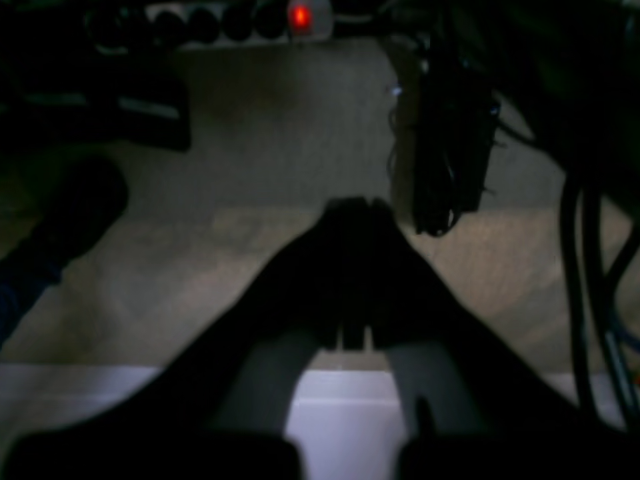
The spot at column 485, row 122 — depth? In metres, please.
It's about 0.557m away.
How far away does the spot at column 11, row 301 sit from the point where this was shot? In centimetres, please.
About 59.1cm from the camera.
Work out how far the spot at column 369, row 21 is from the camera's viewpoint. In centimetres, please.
It's about 46.4cm away.
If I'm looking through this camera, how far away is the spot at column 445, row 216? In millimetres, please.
That's 683mm.
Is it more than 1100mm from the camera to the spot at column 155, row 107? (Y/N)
N
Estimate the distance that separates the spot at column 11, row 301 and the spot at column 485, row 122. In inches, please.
Best guess: 31.1in.
